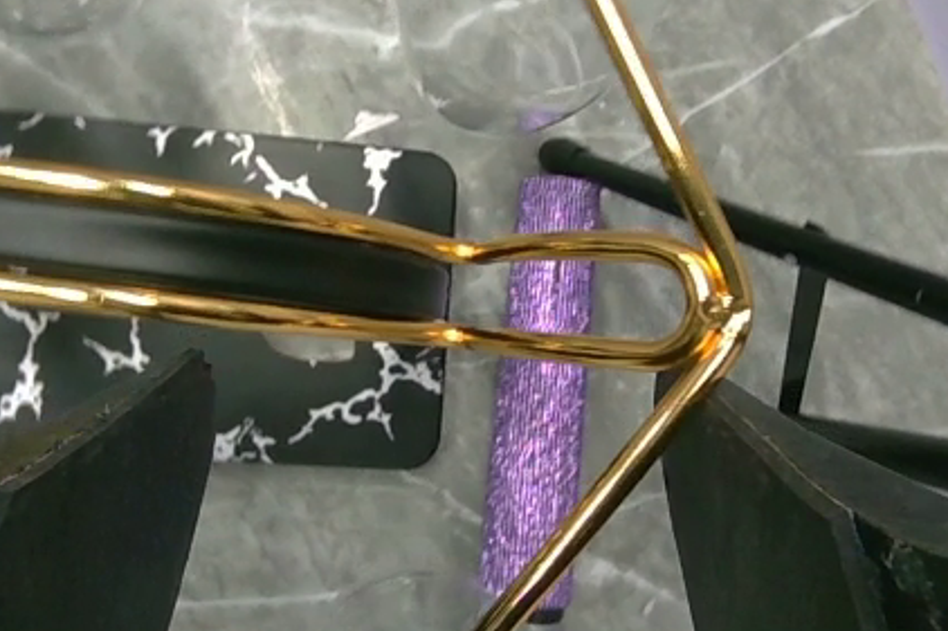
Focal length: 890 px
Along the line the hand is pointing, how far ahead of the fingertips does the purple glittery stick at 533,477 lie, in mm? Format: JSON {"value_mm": 90}
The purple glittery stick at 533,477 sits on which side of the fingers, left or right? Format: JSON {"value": "right"}
